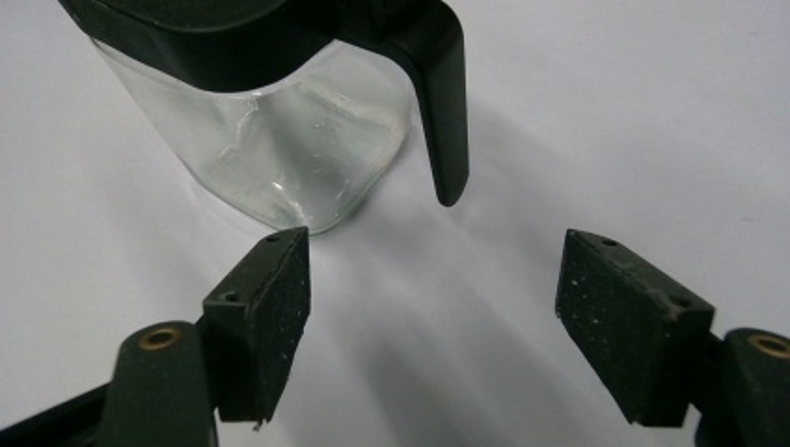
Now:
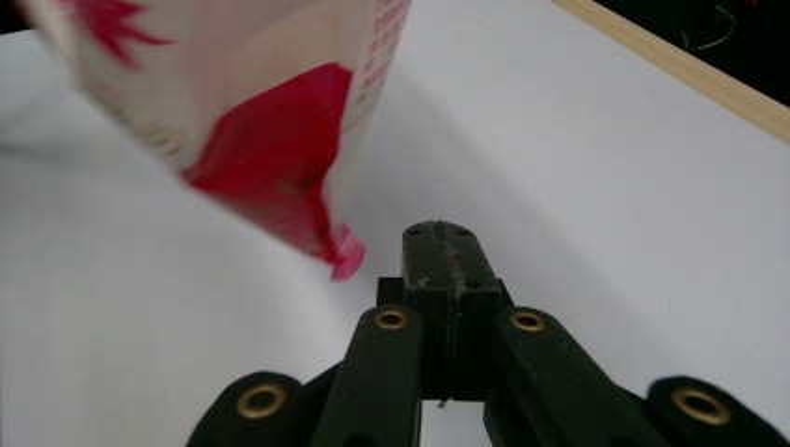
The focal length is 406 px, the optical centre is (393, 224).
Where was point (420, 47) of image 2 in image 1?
out of view
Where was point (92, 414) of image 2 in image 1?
out of view
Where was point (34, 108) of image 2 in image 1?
out of view
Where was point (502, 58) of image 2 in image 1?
out of view
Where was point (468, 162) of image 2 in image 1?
out of view
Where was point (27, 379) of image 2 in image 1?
out of view
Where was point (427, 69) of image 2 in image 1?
out of view
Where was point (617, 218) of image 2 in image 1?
out of view
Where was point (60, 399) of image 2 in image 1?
out of view
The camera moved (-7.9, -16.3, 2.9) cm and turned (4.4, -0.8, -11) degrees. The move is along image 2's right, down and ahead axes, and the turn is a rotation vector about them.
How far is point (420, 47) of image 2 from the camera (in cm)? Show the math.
In image 1: out of view, so can't triangulate
Estimated depth: about 34.8 cm
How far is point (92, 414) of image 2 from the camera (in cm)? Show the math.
In image 1: out of view, so can't triangulate
Estimated depth: about 17.4 cm
